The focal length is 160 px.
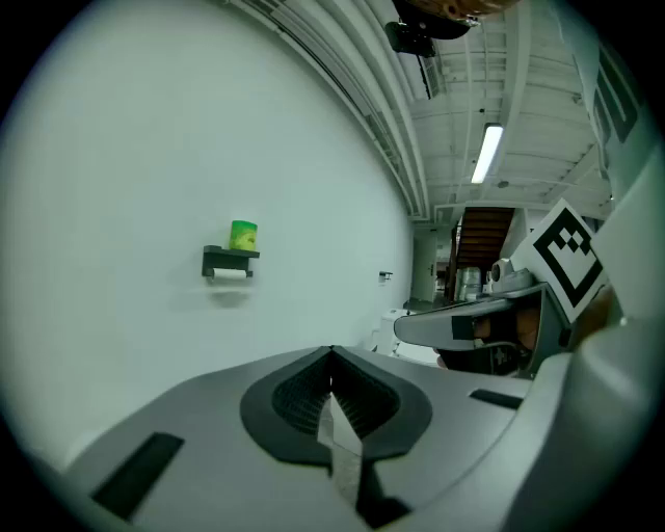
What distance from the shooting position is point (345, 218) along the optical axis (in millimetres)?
1125

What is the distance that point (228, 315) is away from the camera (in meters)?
0.521

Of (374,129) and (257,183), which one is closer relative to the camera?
(257,183)

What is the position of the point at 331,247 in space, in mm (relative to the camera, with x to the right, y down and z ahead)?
(9, -127, 1021)

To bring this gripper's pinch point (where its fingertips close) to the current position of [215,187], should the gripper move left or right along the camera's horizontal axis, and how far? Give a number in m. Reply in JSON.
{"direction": "left", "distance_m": 0.410}

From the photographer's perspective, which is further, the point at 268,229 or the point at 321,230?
the point at 321,230

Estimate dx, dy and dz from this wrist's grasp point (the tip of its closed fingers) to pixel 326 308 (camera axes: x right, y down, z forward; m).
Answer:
(-0.033, 0.219, 0.910)

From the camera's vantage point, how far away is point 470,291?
2.984 metres

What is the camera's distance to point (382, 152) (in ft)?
5.233

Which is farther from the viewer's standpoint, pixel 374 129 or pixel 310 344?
pixel 374 129

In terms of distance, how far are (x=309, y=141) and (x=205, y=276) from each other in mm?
886

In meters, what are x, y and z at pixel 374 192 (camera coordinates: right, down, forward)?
(0.477, -0.809, 1.577)

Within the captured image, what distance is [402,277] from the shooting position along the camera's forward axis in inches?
110.58

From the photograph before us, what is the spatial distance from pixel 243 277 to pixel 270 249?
0.213m

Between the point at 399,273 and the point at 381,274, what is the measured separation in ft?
3.161

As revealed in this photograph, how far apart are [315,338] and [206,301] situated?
67.8 centimetres

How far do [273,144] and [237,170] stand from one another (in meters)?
0.246

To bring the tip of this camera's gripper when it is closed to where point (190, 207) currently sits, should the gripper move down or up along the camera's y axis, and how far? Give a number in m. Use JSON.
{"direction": "up", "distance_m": 0.247}

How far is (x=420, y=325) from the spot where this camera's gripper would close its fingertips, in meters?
0.064

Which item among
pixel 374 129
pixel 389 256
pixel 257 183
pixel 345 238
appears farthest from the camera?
pixel 389 256

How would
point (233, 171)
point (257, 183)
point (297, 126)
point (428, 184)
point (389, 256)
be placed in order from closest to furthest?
point (233, 171) → point (257, 183) → point (297, 126) → point (389, 256) → point (428, 184)

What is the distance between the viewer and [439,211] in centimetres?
346.0

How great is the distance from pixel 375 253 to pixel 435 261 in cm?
327.4

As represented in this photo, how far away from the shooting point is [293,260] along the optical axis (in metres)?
0.768

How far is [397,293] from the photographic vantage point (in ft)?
8.438

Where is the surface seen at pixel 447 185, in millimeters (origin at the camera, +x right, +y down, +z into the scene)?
(2405, -1687, 2584)

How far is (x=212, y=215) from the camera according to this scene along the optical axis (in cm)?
45.4
